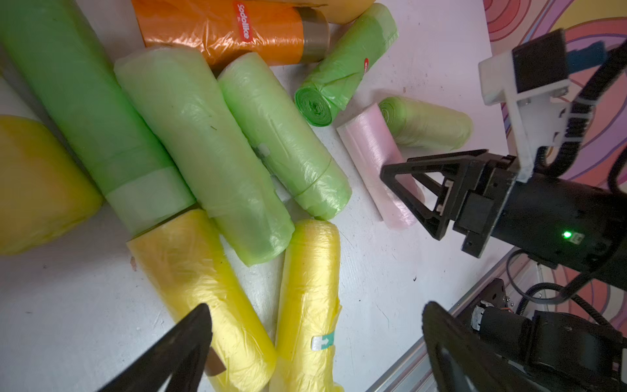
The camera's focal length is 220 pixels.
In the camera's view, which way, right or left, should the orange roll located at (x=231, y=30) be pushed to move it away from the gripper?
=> Left.
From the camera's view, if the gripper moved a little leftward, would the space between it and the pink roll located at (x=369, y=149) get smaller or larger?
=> Larger.
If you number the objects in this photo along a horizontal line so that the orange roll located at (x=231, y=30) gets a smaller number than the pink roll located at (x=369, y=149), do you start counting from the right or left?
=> Left.
